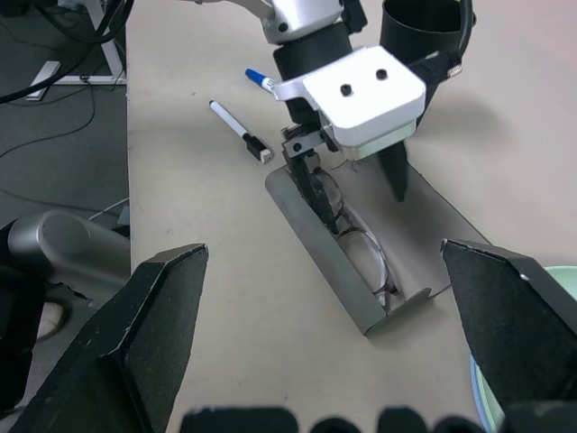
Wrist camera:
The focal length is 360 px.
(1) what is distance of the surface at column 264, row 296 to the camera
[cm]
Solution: 26.6 cm
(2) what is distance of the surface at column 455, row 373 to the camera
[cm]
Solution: 23.4 cm
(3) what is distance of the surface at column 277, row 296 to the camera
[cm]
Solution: 26.6 cm
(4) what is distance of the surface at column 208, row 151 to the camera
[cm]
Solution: 35.3 cm
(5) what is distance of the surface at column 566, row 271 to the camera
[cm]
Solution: 25.9 cm
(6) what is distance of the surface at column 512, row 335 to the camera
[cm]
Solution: 7.3 cm
